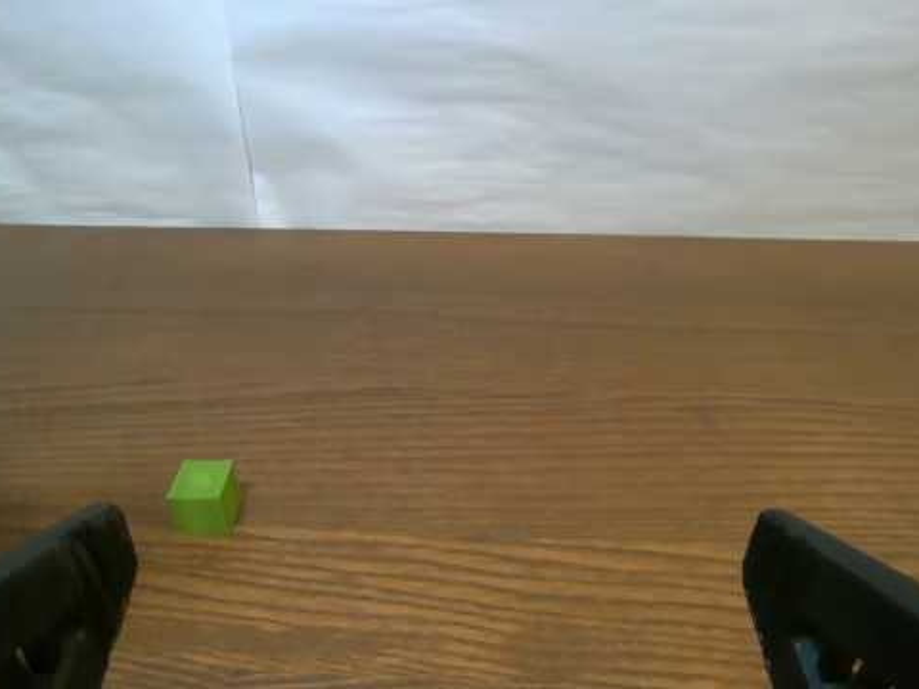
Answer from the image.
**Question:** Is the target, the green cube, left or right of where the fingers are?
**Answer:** left

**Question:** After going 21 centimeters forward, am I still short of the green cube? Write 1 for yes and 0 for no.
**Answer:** 0

